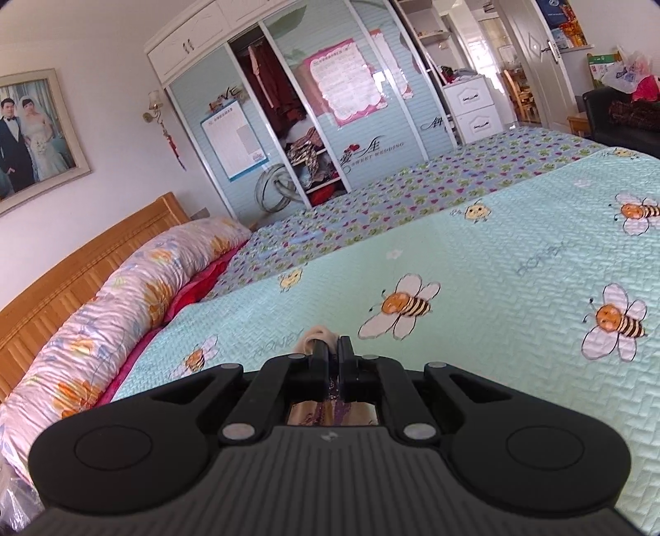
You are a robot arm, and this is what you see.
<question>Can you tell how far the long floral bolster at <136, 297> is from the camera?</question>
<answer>about 0.95 m</answer>
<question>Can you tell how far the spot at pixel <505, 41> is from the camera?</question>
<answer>about 3.17 m</answer>
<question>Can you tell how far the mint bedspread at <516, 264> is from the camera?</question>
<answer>about 0.49 m</answer>
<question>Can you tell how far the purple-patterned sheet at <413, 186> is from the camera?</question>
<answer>about 1.17 m</answer>
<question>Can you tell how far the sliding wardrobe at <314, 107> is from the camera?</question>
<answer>about 2.13 m</answer>
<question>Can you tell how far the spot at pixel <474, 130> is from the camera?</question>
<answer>about 2.00 m</answer>
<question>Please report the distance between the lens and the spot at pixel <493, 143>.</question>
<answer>about 1.21 m</answer>
